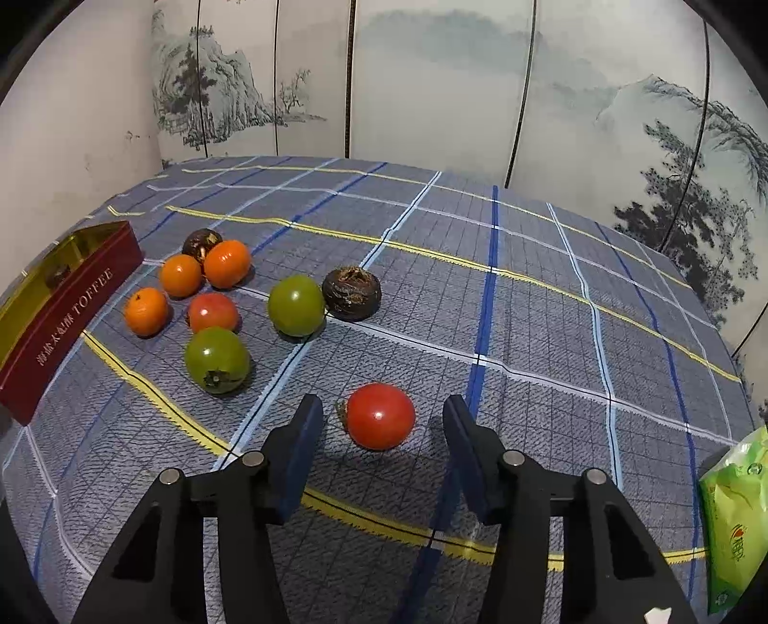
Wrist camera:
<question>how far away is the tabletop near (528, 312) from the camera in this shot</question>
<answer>That's 215 mm.</answer>
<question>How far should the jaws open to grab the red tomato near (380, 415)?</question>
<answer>My estimate is 31 mm.</answer>
